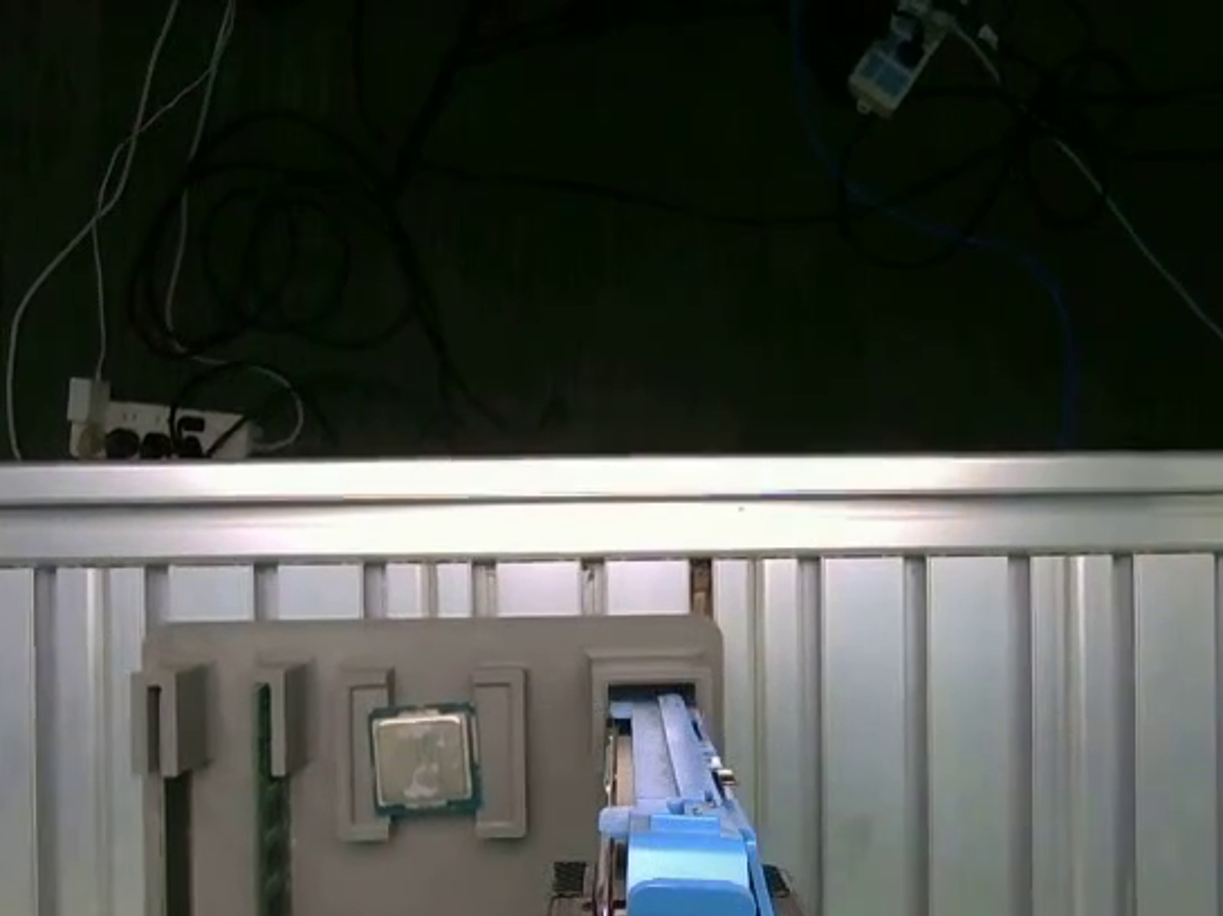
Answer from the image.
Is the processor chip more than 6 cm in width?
no
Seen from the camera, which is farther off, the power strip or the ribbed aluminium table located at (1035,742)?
The power strip is deeper.
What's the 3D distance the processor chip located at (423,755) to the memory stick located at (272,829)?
The distance is about 6 cm.
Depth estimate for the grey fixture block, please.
Roughly 31 cm from the viewpoint.
